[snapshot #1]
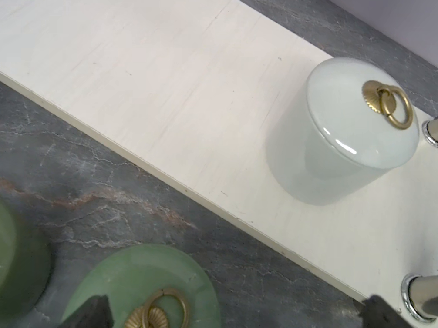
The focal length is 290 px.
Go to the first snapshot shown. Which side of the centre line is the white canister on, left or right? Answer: Right
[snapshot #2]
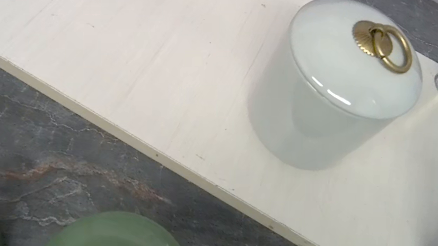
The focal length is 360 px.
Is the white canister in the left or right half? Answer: Right
